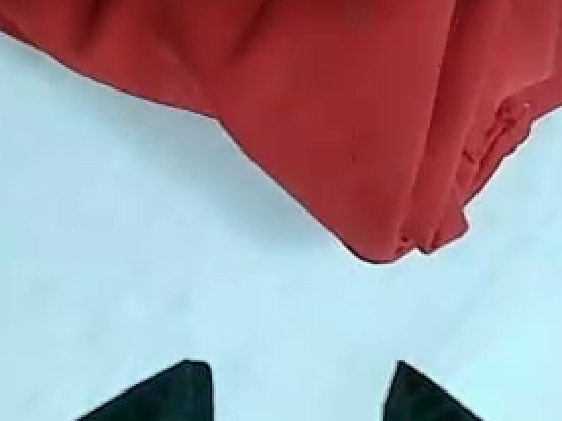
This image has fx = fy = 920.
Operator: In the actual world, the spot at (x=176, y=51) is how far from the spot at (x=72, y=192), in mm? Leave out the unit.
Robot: 47
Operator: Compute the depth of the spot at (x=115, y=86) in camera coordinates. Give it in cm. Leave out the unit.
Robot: 19.6
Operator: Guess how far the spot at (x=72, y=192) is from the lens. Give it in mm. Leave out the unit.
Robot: 211
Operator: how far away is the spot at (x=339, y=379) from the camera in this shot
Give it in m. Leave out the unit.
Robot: 0.233
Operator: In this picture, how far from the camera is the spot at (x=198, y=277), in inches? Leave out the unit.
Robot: 8.7
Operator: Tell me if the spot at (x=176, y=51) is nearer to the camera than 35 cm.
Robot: yep
